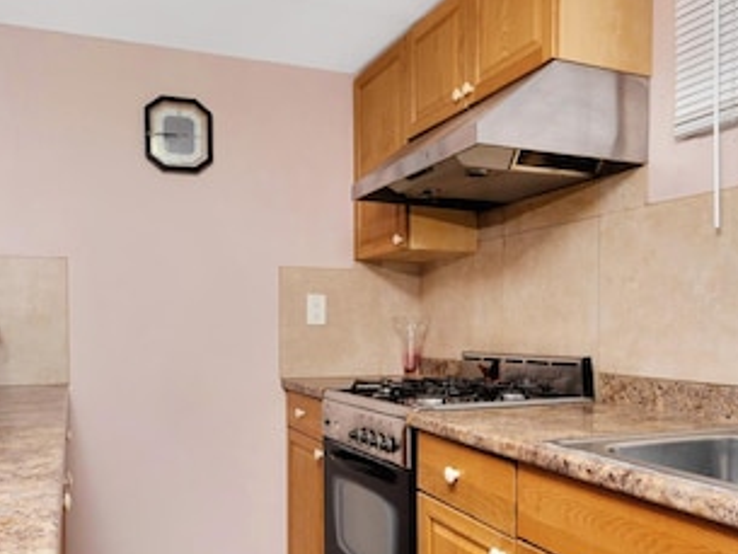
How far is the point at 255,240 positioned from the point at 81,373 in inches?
33.2

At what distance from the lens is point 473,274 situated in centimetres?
250

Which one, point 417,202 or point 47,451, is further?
point 417,202

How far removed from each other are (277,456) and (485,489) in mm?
1408

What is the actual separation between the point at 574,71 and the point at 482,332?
3.39ft

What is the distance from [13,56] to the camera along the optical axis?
2233 mm

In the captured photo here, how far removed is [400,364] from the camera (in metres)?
2.83

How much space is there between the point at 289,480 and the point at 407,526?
102 centimetres

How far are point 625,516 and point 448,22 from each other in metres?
1.62

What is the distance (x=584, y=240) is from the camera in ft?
6.43

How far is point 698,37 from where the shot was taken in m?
1.67

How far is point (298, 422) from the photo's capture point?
2469 mm

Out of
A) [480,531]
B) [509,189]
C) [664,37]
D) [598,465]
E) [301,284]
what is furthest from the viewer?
[301,284]

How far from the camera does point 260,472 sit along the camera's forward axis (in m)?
2.54

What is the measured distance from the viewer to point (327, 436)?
7.01ft

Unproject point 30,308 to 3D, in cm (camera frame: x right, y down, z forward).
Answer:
(-124, 12, 223)

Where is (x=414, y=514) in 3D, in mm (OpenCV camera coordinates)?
(112, 608, 1626)

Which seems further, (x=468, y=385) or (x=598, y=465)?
(x=468, y=385)

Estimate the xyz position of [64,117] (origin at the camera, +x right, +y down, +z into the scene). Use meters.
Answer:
(-1.15, -0.60, 2.30)

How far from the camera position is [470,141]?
1640mm

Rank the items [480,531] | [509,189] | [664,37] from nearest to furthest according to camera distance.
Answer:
[480,531]
[664,37]
[509,189]

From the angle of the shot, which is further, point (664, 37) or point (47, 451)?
point (664, 37)

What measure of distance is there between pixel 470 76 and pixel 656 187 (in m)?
0.64
